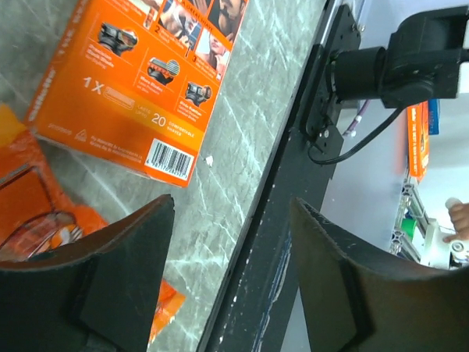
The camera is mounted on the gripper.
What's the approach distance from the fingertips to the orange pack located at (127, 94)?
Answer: 2.5 inches
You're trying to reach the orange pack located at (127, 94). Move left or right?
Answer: left
